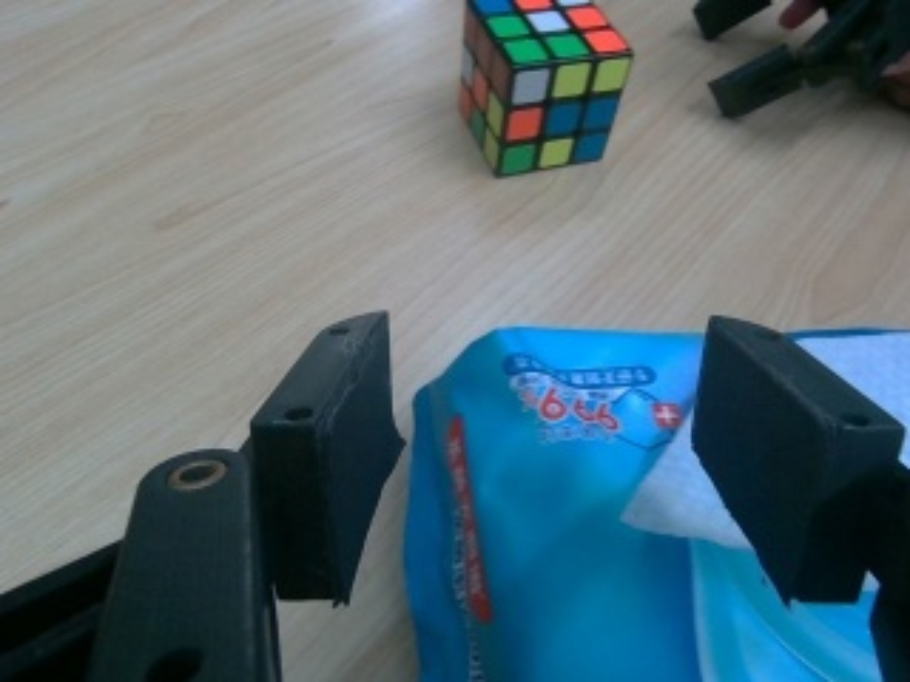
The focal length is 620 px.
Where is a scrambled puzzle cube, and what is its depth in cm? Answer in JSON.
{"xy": [544, 69], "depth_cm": 24.5}
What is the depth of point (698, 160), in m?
0.306
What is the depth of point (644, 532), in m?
0.124
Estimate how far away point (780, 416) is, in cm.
8.0
